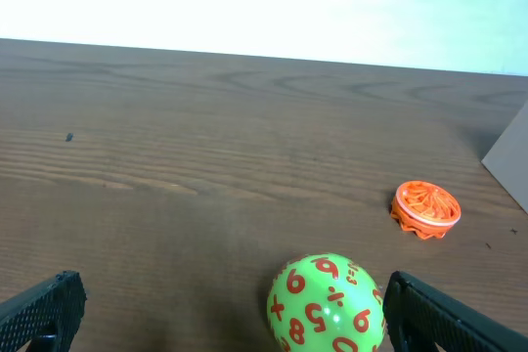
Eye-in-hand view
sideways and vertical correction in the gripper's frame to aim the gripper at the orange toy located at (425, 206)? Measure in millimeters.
166 to the right and 68 down
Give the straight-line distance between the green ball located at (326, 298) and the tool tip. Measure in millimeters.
84
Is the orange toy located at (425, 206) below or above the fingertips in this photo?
above
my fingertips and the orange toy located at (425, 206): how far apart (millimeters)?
239
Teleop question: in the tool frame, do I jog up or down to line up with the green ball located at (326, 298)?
down
